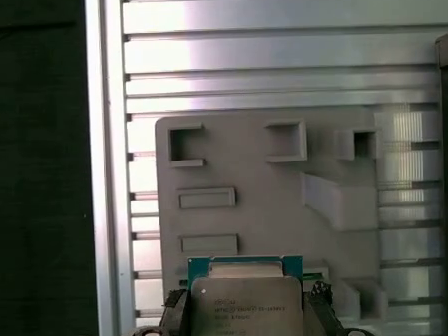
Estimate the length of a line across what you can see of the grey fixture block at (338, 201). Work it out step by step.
Real size ≈ 2.9 cm
Edge pixels: (334, 228), (342, 184)
Size in pixels = √((342 − 334)² + (228 − 184)²) = 45 px
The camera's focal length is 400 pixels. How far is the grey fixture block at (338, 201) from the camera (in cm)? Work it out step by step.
Depth = focal length × real size / size in pixels = 400 × 2.9 / 45 = 25.8 cm
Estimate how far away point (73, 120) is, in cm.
121.3
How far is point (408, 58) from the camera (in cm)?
39.6
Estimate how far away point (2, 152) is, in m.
1.22
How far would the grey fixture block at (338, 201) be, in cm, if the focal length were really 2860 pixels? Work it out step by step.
Depth = focal length × real size / size in pixels = 2860 × 2.9 / 45 = 184.3 cm
